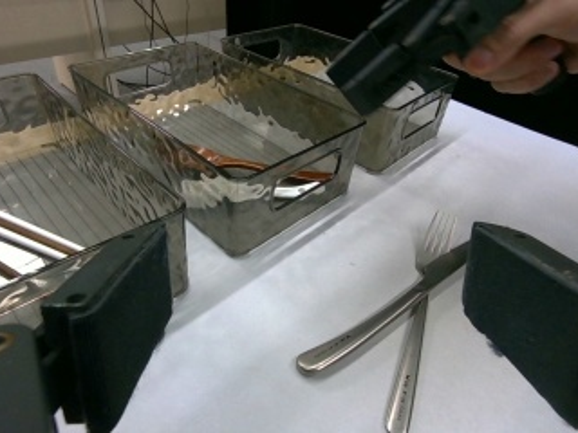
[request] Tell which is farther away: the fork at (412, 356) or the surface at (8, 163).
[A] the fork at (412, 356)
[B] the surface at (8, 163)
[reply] B
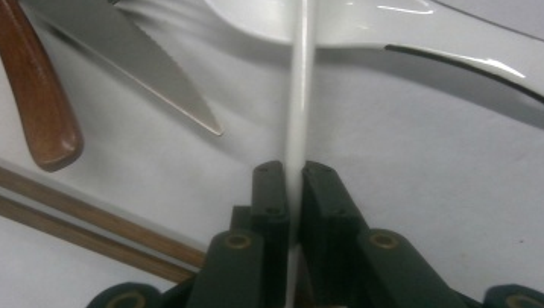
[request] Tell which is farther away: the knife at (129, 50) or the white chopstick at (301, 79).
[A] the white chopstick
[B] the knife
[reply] B
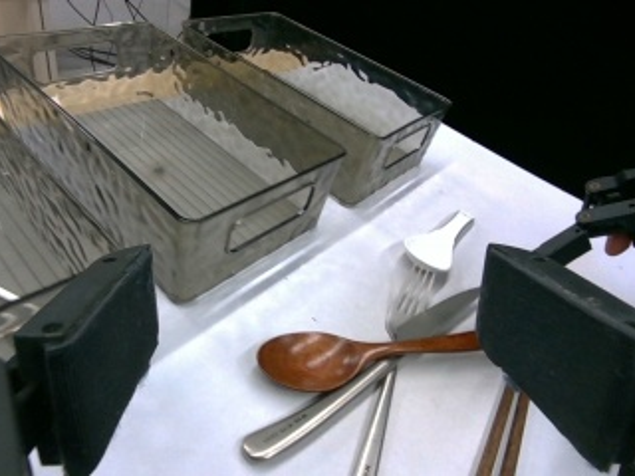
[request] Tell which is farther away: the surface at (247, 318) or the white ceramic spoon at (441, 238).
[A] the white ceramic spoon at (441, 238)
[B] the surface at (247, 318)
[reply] A
